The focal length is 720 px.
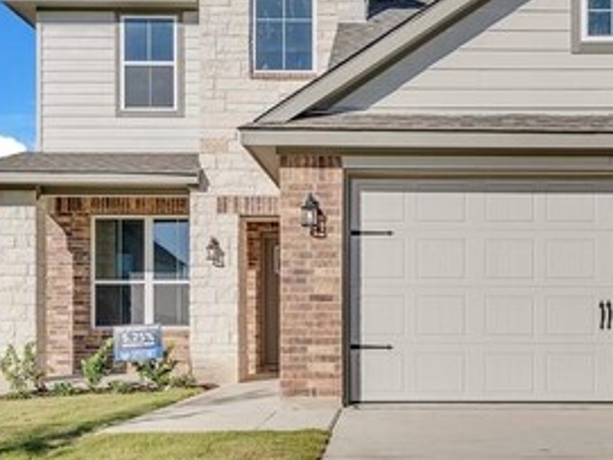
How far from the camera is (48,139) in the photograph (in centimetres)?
1432

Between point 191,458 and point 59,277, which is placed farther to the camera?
point 59,277

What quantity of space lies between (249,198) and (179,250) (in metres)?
1.93

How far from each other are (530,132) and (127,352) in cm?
749

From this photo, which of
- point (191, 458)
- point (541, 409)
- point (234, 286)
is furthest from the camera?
point (234, 286)

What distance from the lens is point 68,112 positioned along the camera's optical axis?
47.1ft

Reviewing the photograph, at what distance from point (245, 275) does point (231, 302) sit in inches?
20.9

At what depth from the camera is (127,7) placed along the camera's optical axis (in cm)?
1428

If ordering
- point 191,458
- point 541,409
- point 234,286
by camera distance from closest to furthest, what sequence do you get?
point 191,458, point 541,409, point 234,286

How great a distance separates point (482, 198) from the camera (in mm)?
8802

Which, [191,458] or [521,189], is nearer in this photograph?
[191,458]

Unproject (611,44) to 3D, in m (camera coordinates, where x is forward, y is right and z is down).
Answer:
(9.05, 3.91, -2.36)

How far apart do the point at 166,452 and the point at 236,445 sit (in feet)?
2.06

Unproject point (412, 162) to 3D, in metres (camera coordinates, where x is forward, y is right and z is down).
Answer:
(8.86, 1.33, -0.82)

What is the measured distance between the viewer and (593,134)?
27.2 ft

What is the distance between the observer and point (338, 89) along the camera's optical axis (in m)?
9.12

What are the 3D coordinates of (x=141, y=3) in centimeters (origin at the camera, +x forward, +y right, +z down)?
(1413, -290, -404)

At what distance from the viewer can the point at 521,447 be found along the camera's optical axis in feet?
21.0

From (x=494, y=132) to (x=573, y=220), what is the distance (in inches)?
58.8

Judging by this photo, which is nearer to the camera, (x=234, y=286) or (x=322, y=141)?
(x=322, y=141)

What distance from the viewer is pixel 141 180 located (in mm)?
12955

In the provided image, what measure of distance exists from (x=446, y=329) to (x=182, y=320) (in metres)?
6.38

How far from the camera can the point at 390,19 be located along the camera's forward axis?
496 inches
